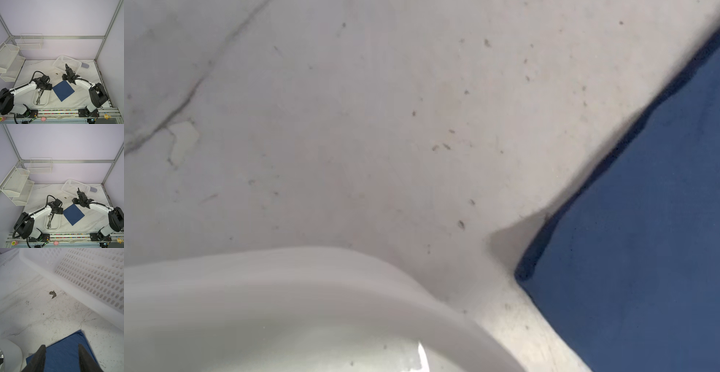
| camera-to-pixel (x=284, y=45) distance | 5.0 inches |
| depth to pixel (x=484, y=167) | 5.3 inches |
| pixel (x=307, y=66) depth estimate | 5.0 inches |
| pixel (x=137, y=189) to pixel (x=307, y=66) straight line | 1.9 inches |
